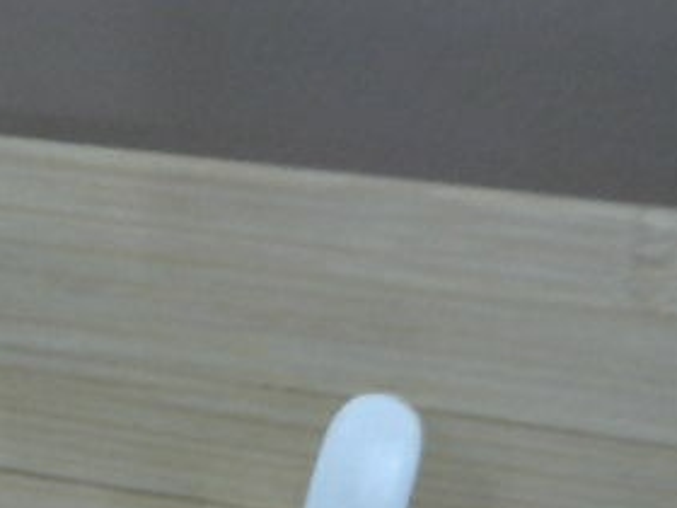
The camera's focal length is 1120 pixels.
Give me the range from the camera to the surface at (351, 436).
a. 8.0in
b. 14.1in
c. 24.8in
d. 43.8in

a

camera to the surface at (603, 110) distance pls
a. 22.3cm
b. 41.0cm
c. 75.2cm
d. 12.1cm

a

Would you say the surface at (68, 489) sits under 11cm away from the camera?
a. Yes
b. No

b

